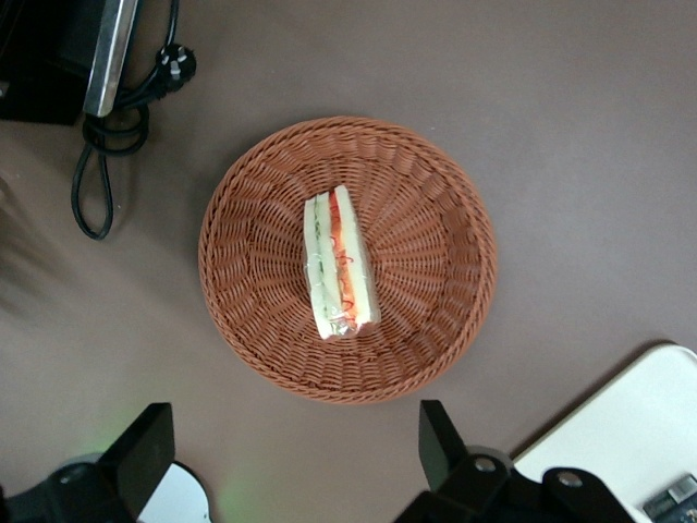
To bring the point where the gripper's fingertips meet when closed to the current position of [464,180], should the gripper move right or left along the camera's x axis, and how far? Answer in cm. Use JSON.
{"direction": "right", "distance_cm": 11.5}

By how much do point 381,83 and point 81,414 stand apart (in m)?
0.549

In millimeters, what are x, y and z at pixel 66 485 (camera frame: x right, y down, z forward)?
(-65, 50, 95)

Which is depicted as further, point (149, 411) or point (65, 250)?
point (65, 250)

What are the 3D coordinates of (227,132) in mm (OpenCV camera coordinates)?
(-130, -140, 439)

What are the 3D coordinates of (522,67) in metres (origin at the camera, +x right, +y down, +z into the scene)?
(0.165, -0.193, 0.406)

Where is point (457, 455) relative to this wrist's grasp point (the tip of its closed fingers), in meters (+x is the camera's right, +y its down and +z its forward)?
(0.041, -0.001, -0.050)

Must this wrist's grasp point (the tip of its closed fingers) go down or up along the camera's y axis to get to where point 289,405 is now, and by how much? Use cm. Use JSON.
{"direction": "down", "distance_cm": 12.0}

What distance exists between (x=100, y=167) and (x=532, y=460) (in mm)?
605

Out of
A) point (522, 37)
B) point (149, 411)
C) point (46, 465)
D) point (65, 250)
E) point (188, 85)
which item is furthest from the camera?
point (46, 465)

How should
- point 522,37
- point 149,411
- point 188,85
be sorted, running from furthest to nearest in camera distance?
point 188,85 → point 522,37 → point 149,411

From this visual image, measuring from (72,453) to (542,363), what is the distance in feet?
2.023

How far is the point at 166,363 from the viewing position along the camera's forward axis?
1.699 ft

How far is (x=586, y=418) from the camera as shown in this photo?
499mm

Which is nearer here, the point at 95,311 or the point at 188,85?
the point at 188,85

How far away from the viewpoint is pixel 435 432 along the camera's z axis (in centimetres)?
12.4

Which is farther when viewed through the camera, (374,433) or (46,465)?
(46,465)

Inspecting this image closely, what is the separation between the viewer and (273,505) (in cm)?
56.5

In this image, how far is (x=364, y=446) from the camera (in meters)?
0.531

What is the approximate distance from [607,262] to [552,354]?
0.119 m

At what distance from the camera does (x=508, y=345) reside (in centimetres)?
48.3

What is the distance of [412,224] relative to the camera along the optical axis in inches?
17.15

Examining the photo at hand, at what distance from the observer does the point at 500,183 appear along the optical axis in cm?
43.6

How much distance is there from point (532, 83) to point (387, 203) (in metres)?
0.181

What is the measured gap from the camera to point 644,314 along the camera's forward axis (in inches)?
18.20

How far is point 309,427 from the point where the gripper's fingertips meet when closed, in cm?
39.7

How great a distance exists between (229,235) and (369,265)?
0.147 m
